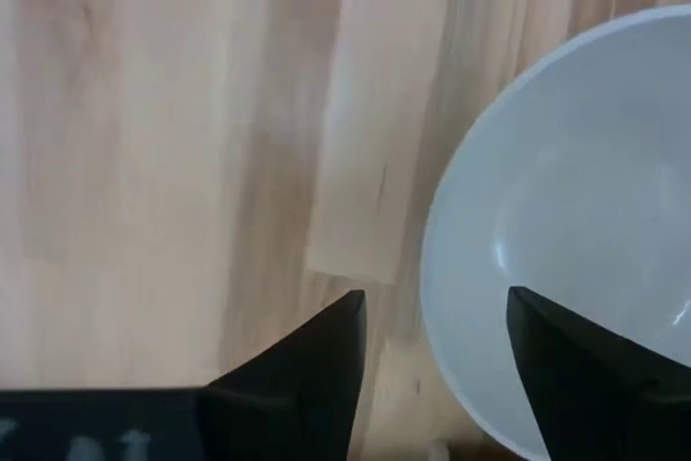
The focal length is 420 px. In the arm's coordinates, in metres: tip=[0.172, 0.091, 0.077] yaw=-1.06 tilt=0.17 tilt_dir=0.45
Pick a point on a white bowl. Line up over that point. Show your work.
White bowl: at (618, 202)
Where the gripper would land: (429, 285)
Error right in the picture ≈ 0.085 m
Error up in the picture ≈ 0.020 m
Picture right, in the arm's axes = (cos(yaw), sin(yaw)) = (cos(-1.06), sin(-1.06)) = (0.489, -0.872)
Picture up, in the arm's axes = (-sin(yaw), cos(yaw)) = (0.872, 0.489)
Move = error right × picture right + error up × picture up = 0.085 × (0.489, -0.872) + 0.020 × (0.872, 0.489) = (0.059, -0.064) m
Goal = tip + move = (0.172, 0.091) + (0.059, -0.064) = (0.231, 0.027) m
Distance to move = √(0.059² + (-0.064)²) = 0.087 m
Lined up before the move (within 0.02 m)? 0.087 ≥ 0.02, so no
